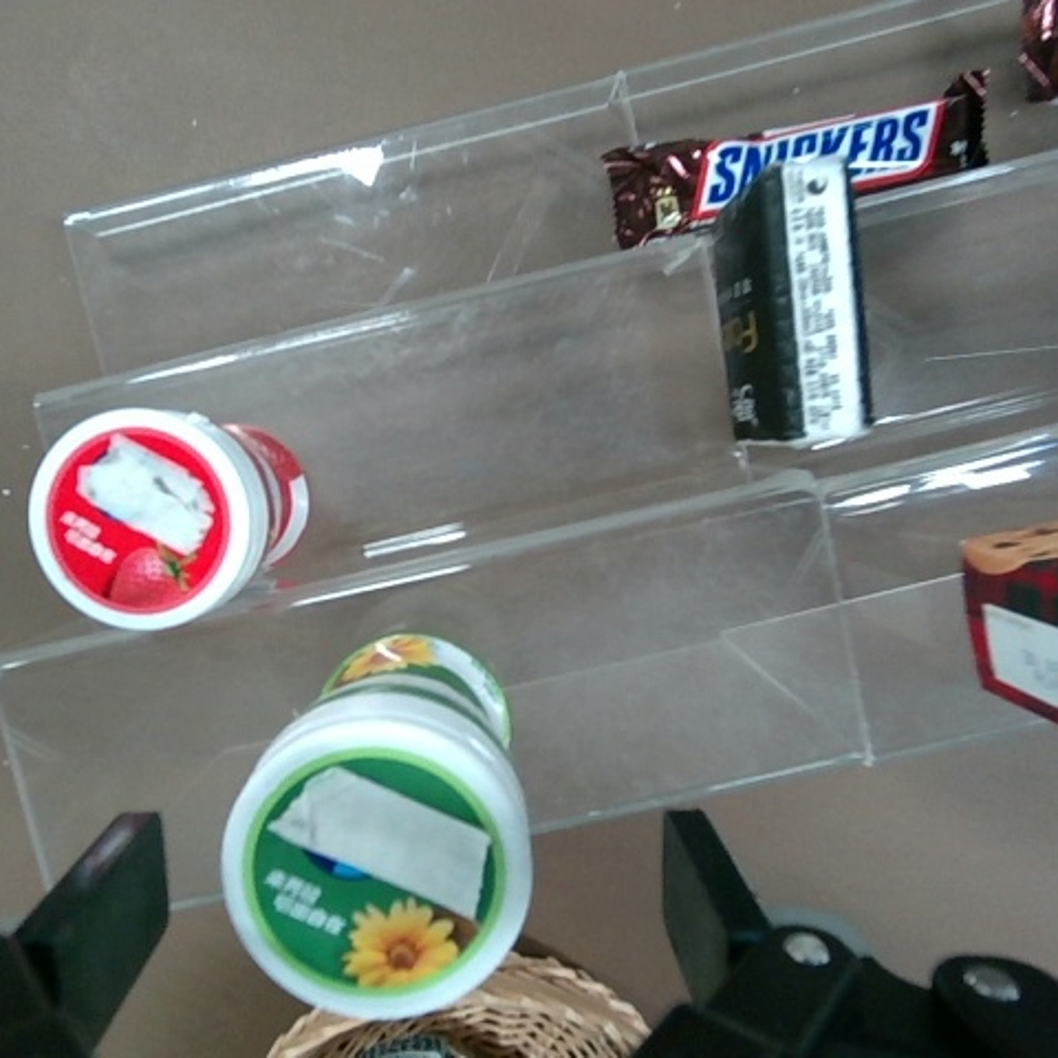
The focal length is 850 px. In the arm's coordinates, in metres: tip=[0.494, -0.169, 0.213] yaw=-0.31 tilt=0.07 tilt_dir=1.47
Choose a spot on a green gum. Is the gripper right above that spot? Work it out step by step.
Green gum: pixel (380, 843)
Going straight down, the gripper lands at: (417, 821)
Offset right in the picture ≈ -0.006 m
Offset up in the picture ≈ 0.001 m
Picture right, in the arm's axes = (cos(yaw), sin(yaw)) = (cos(-0.31), sin(-0.31)) = (0.952, -0.305)
Picture up, in the arm's axes = (-sin(yaw), cos(yaw)) = (0.305, 0.952)
Move = offset right × picture right + offset up × picture up = -0.006 × (0.952, -0.305) + 0.001 × (0.305, 0.952) = (-0.005, 0.003) m
New position = tip + move = (0.494, -0.169) + (-0.005, 0.003) = (0.489, -0.166) m
Distance to move = √((-0.005)² + 0.003²) = 0.006 m
Lined up (within 0.02 m)? 0.006 < 0.02, so yes
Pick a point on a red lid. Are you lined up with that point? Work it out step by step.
Red lid: pixel (137, 516)
Going straight down, the gripper lands at: (417, 821)
Offset right in the picture ≈ -0.070 m
Offset up in the picture ≈ 0.055 m
Picture right, in the arm's axes = (cos(yaw), sin(yaw)) = (cos(-0.31), sin(-0.31)) = (0.952, -0.305)
Picture up, in the arm's axes = (-sin(yaw), cos(yaw)) = (0.305, 0.952)
Move = offset right × picture right + offset up × picture up = -0.070 × (0.952, -0.305) + 0.055 × (0.305, 0.952) = (-0.050, 0.074) m
New position = tip + move = (0.494, -0.169) + (-0.050, 0.074) = (0.444, -0.095) m
Distance to move = √((-0.050)² + 0.074²) = 0.089 m
Lined up (within 0.02 m)? 0.089 ≥ 0.02, so no
